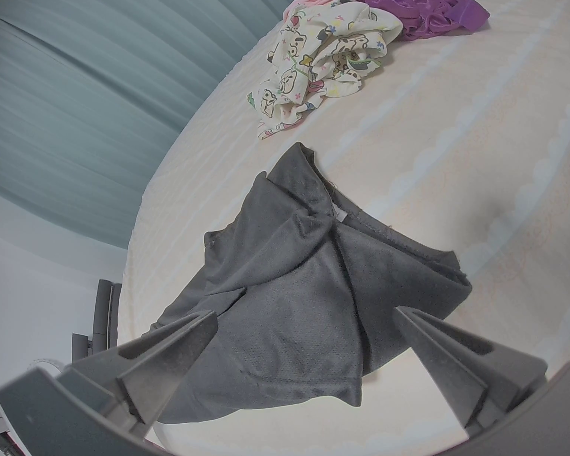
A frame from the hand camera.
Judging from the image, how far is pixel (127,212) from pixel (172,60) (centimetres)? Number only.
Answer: 154.5
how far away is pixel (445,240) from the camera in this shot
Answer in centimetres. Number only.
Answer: 10.3
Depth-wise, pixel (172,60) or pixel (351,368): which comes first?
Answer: pixel (351,368)
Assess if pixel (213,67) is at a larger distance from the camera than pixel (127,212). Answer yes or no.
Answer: no
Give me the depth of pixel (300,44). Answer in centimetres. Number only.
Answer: 19.5
